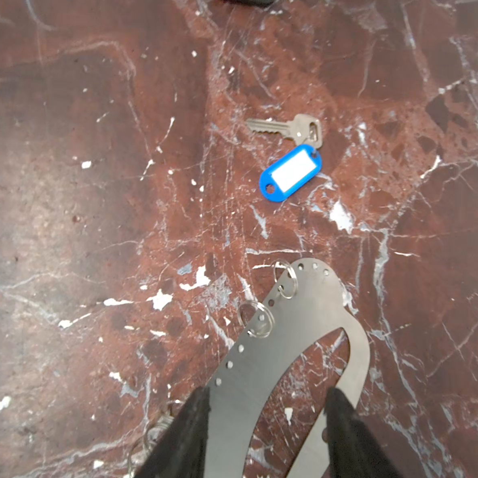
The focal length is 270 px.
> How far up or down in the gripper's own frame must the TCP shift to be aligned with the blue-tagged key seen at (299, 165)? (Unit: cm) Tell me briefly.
You'd move 5 cm up.
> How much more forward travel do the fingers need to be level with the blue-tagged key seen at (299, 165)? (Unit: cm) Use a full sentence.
For the fingertips to be even with the blue-tagged key seen at (299, 165), the arm must advance 12 cm.
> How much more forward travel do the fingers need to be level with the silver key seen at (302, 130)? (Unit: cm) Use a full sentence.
For the fingertips to be even with the silver key seen at (302, 130), the arm must advance 14 cm.
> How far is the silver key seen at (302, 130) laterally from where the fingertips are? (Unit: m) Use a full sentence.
To line the gripper up with the silver key seen at (302, 130), it needs to move 0.03 m to the right.
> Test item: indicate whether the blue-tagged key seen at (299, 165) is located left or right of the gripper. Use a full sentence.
In the photo, the blue-tagged key seen at (299, 165) is found to the right of the gripper.
